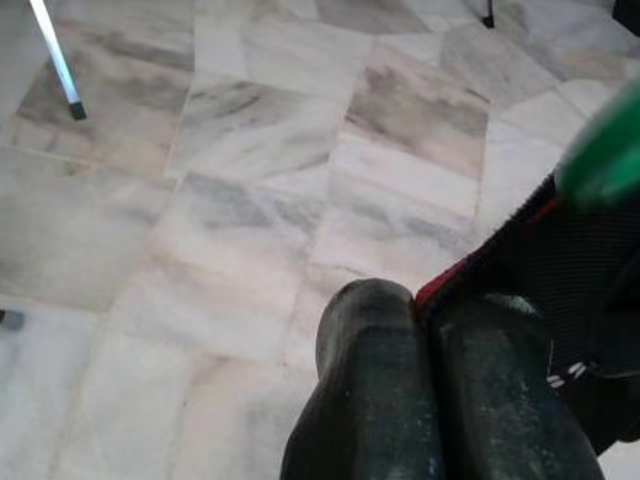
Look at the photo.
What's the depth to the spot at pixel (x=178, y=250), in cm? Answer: 99.5 centimetres.
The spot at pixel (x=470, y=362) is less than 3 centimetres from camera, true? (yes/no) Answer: No.
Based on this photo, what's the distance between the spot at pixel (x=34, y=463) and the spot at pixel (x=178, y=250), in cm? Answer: 37.4 centimetres.
